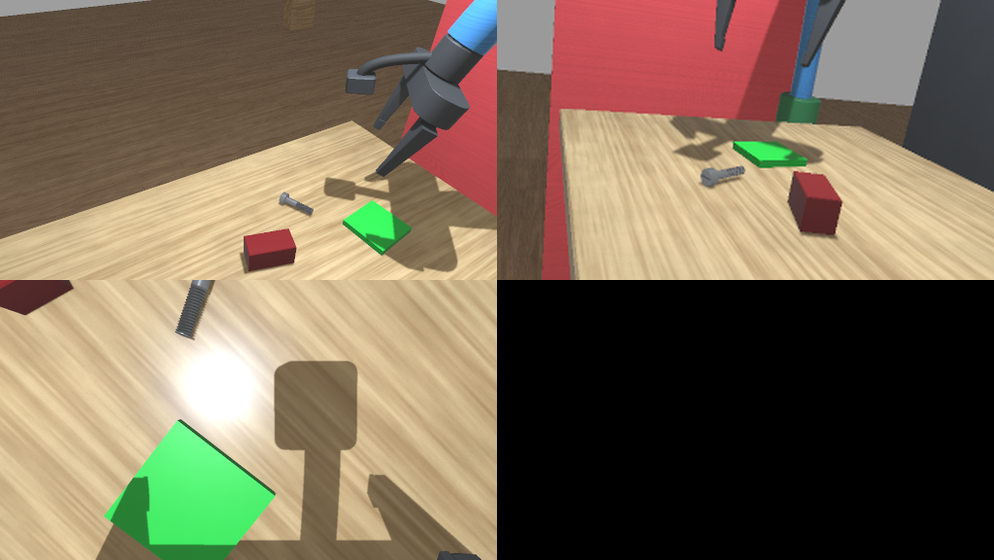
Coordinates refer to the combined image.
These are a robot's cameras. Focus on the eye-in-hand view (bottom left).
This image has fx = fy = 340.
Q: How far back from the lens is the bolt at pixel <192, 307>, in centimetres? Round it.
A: 19 centimetres
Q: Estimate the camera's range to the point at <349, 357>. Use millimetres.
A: 206 millimetres
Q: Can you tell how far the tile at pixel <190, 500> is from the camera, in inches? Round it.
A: 8 inches
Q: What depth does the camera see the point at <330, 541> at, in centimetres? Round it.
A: 21 centimetres
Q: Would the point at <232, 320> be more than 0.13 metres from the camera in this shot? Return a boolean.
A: True
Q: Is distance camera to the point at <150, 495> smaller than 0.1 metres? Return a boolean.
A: False
